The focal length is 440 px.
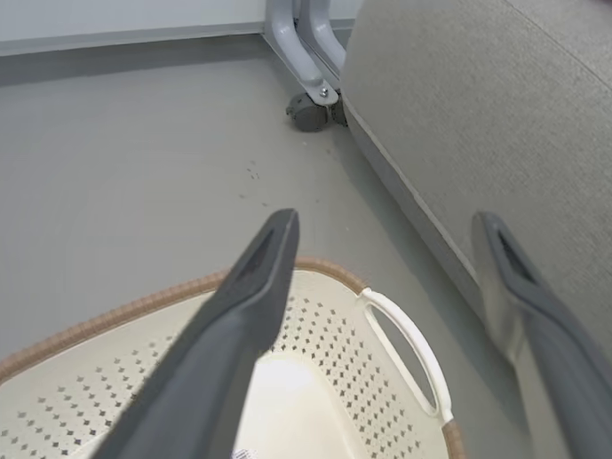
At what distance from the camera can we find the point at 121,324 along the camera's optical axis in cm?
33.1

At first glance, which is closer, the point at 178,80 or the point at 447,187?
the point at 447,187

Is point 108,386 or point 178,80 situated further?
point 178,80

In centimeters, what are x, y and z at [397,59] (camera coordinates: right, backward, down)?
(9.8, -44.9, -18.2)

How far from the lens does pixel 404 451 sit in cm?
35.6

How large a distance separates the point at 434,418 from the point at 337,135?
18.76 inches

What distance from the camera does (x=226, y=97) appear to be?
2.323 ft

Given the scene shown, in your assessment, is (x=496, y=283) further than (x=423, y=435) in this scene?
No

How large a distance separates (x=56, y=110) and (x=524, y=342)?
0.708 meters

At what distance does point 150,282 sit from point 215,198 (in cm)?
13.6

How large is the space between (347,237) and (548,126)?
31.1 cm

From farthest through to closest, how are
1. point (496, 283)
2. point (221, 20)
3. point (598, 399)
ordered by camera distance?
point (221, 20) → point (496, 283) → point (598, 399)

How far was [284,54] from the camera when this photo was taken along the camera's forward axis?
27.02 inches

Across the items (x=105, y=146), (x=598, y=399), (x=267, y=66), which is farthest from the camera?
(x=267, y=66)

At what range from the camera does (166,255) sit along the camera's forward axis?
1.751ft

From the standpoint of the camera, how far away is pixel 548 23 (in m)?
0.324

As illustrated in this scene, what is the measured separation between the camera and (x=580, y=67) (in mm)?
302

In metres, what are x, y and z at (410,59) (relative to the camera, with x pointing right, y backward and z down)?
(0.107, -0.429, -0.176)

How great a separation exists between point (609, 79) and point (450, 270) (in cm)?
25.6

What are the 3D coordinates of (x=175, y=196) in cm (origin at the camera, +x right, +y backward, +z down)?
(-16.3, -58.3, -4.3)

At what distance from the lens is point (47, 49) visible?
2.033 feet

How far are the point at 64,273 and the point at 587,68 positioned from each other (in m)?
0.542

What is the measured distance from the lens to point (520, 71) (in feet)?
1.089
